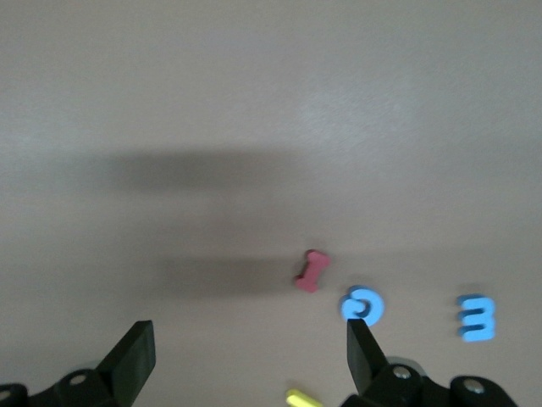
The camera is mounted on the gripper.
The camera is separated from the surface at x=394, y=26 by 8.9 inches.
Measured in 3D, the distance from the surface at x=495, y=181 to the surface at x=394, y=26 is 5.4 inches.
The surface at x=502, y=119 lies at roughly 9.3 inches from the camera.
